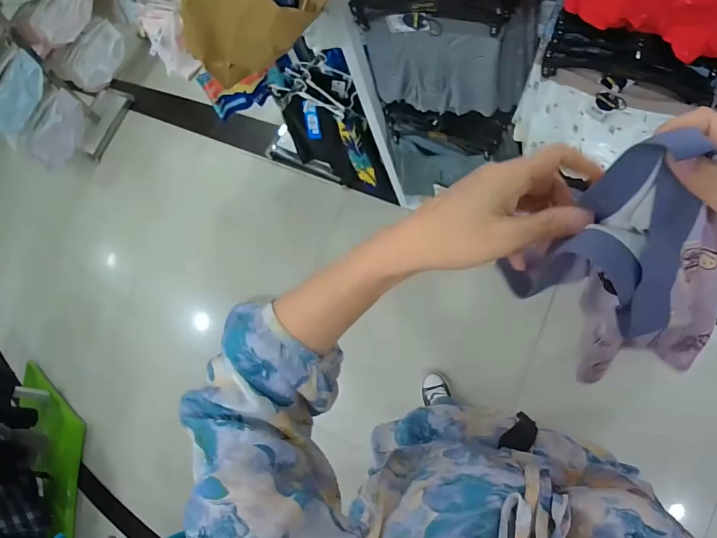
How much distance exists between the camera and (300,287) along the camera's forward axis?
30.5 cm

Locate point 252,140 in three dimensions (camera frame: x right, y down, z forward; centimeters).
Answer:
(-52.0, -56.9, 197.8)

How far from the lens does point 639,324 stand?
0.235 m

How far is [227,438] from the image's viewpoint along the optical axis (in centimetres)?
30.2

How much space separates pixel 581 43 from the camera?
23.59 inches

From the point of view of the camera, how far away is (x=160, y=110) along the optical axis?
7.914 ft

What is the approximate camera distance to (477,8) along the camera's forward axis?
0.629 metres

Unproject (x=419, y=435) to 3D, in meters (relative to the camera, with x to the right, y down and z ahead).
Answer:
(0.063, 0.195, 0.502)

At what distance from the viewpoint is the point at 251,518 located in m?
0.244

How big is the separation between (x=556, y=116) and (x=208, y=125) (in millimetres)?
1857

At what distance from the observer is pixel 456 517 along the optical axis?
0.231 meters

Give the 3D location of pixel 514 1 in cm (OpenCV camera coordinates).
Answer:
(22.8, -45.8, 62.9)

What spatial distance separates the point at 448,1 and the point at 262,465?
0.701m

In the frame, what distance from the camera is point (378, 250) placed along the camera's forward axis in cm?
27.8
